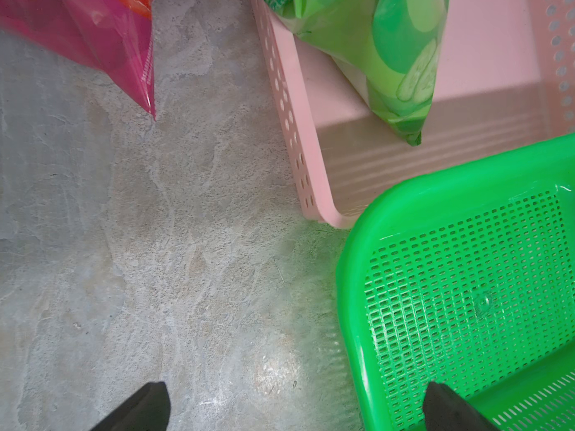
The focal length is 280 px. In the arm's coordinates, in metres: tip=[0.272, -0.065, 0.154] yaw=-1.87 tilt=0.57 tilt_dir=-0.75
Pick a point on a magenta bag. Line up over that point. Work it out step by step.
Magenta bag: at (86, 15)
Going straight down, the gripper lands at: (253, 303)
Offset right in the picture ≈ -0.088 m
Offset up in the picture ≈ 0.147 m
Picture right, in the arm's axes = (cos(yaw), sin(yaw)) = (cos(-1.87), sin(-1.87)) = (-0.295, -0.956)
Picture up, in the arm's axes = (-sin(yaw), cos(yaw)) = (0.956, -0.295)
Move = offset right · picture right + offset up · picture up = -0.088 · (-0.295, -0.956) + 0.147 · (0.956, -0.295) = (0.166, 0.041) m
Target = tip + move = (0.272, -0.065) + (0.166, 0.041) = (0.438, -0.024) m
Distance to move = √(0.166² + 0.041²) = 0.171 m
Lined up to begin with (within 0.02 m)? 0.171 ≥ 0.02, so no
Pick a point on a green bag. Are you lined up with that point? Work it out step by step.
Green bag: at (372, 19)
Going straight down, the gripper lands at: (253, 303)
Offset right in the picture ≈ 0.040 m
Offset up in the picture ≈ 0.144 m
Picture right, in the arm's axes = (cos(yaw), sin(yaw)) = (cos(-1.87), sin(-1.87)) = (-0.295, -0.956)
Picture up, in the arm's axes = (-sin(yaw), cos(yaw)) = (0.956, -0.295)
Move = offset right · picture right + offset up · picture up = 0.040 · (-0.295, -0.956) + 0.144 · (0.956, -0.295) = (0.126, -0.081) m
Target = tip + move = (0.272, -0.065) + (0.126, -0.081) = (0.398, -0.146) m
Distance to move = √(0.126² + (-0.081)²) = 0.150 m
Lined up (within 0.02 m)? 0.150 ≥ 0.02, so no
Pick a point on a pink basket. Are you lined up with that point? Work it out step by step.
Pink basket: at (533, 81)
Going straight down, the gripper lands at: (253, 303)
Offset right in the picture ≈ 0.309 m
Offset up in the picture ≈ 0.217 m
Picture right, in the arm's axes = (cos(yaw), sin(yaw)) = (cos(-1.87), sin(-1.87)) = (-0.295, -0.956)
Picture up, in the arm's axes = (-sin(yaw), cos(yaw)) = (0.956, -0.295)
Move = offset right · picture right + offset up · picture up = 0.309 · (-0.295, -0.956) + 0.217 · (0.956, -0.295) = (0.116, -0.359) m
Target = tip + move = (0.272, -0.065) + (0.116, -0.359) = (0.388, -0.424) m
Distance to move = √(0.116² + (-0.359)²) = 0.377 m
Lined up (within 0.02 m)? 0.377 ≥ 0.02, so no
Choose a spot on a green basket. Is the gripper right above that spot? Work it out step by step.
Green basket: at (521, 272)
Going straight down, the gripper lands at: (253, 303)
Offset right in the picture ≈ 0.286 m
Offset up in the picture ≈ 0.017 m
Picture right, in the arm's axes = (cos(yaw), sin(yaw)) = (cos(-1.87), sin(-1.87)) = (-0.295, -0.956)
Picture up, in the arm's axes = (-sin(yaw), cos(yaw)) = (0.956, -0.295)
Move = offset right · picture right + offset up · picture up = 0.286 · (-0.295, -0.956) + 0.017 · (0.956, -0.295) = (-0.068, -0.278) m
Target = tip + move = (0.272, -0.065) + (-0.068, -0.278) = (0.204, -0.343) m
Distance to move = √((-0.068)² + (-0.278)²) = 0.286 m
Lined up (within 0.02 m)? 0.286 ≥ 0.02, so no
